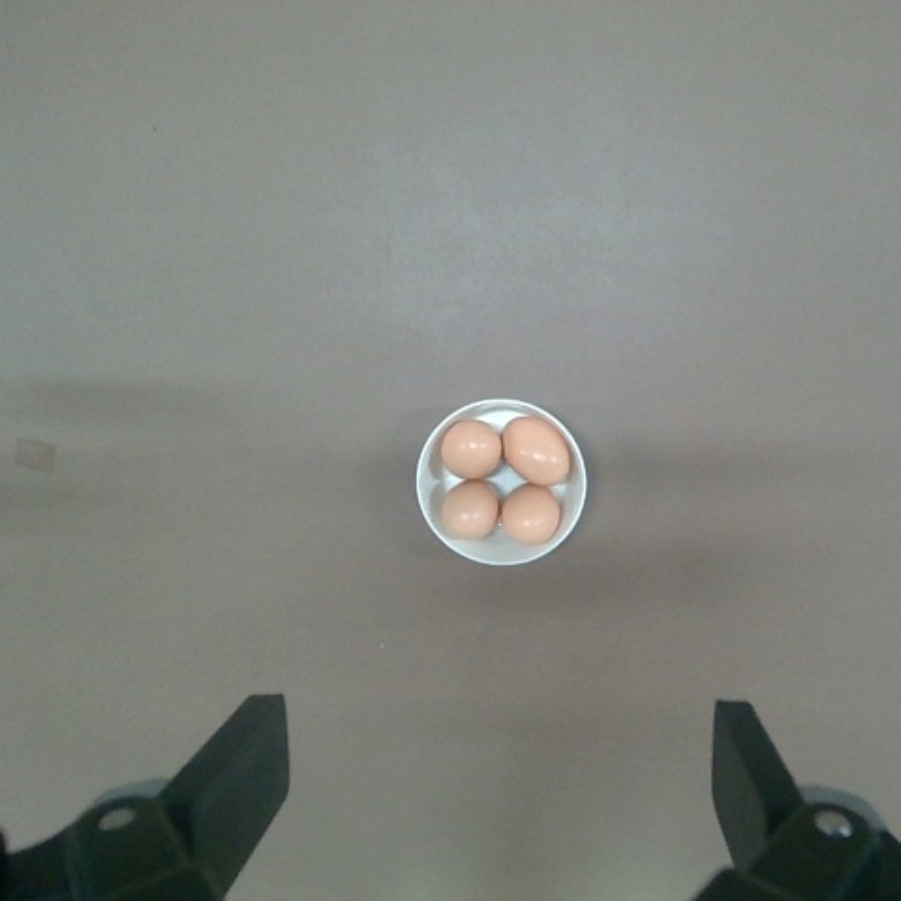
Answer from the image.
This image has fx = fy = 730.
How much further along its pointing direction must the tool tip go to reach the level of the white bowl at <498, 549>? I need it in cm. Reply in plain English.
35.2 cm forward.

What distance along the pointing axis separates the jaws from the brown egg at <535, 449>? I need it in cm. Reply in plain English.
34.8 cm.

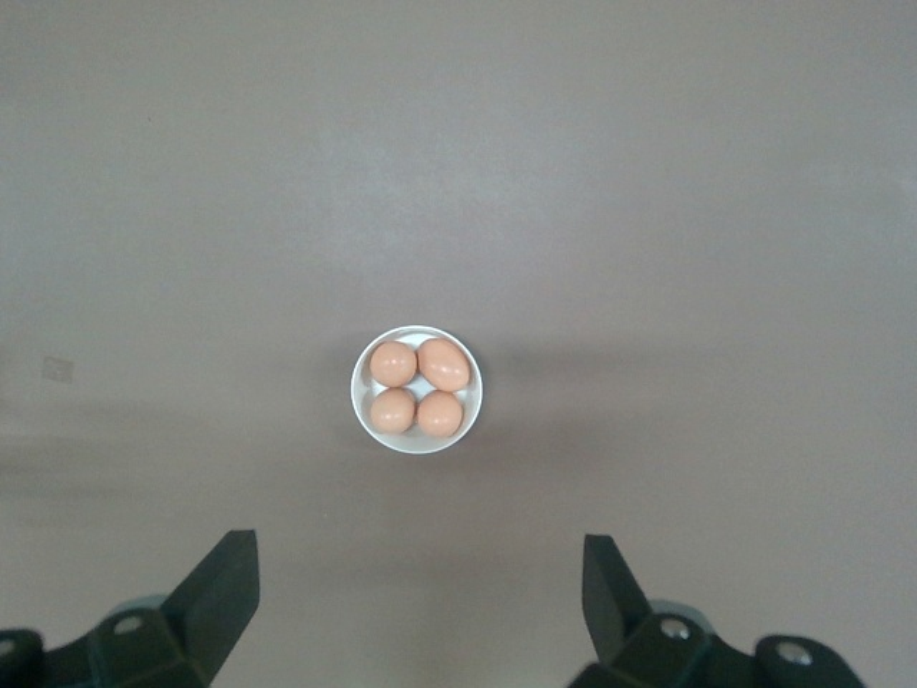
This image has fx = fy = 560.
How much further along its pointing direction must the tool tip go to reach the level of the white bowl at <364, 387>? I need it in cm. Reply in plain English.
35.5 cm forward.

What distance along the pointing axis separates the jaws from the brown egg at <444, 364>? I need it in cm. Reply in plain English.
34.0 cm.

